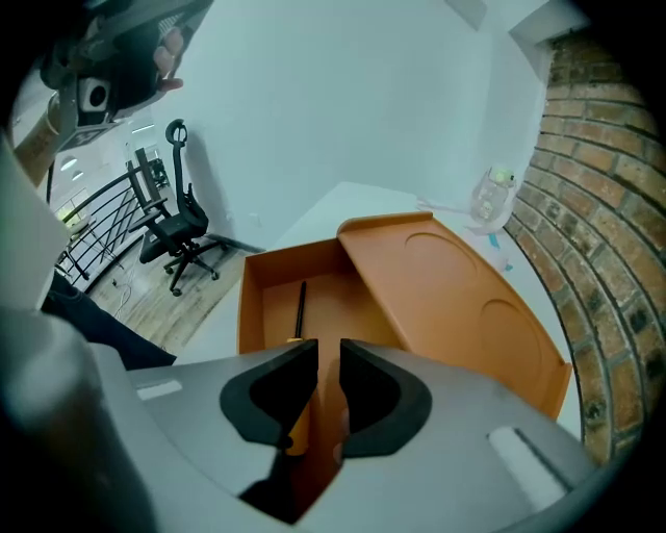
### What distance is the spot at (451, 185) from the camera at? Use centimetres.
49.0 cm.

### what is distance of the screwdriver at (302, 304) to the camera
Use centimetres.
17.4 cm.

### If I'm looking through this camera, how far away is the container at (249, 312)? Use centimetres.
12.5 cm.

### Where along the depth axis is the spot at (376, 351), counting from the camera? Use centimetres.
8.2 cm.

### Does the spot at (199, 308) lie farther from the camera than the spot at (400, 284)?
Yes.

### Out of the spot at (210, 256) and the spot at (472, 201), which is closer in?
The spot at (472, 201).

